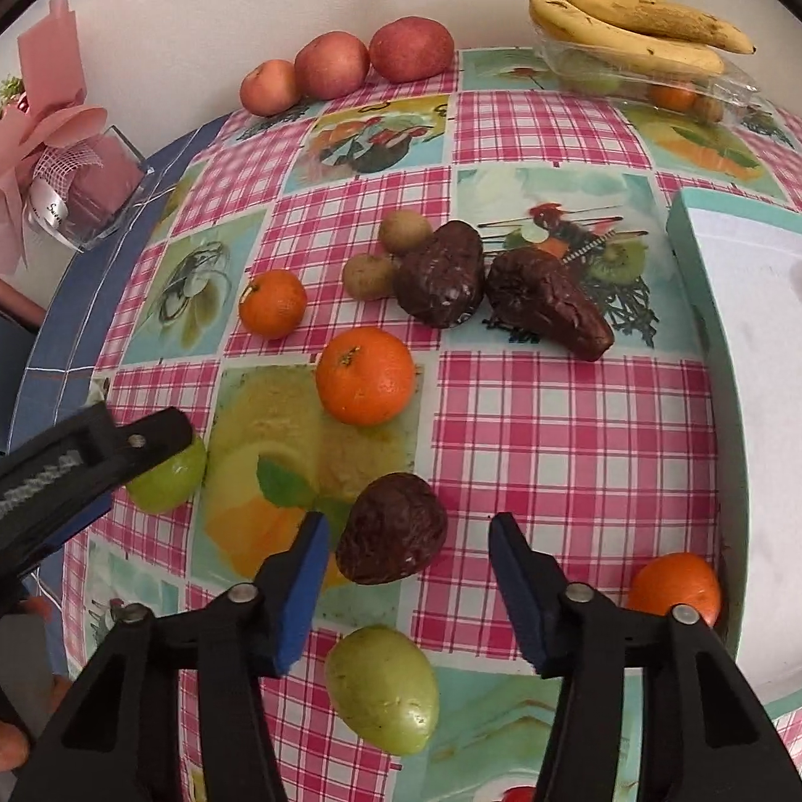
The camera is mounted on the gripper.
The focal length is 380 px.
> For a two-finger grasp, how wide is the dark brown fruit at [395, 524]? [cm]
3.2cm
> Estimate the true distance between the green fruit at [382, 686] and the dark brown fruit at [395, 524]. [cm]
5.4cm
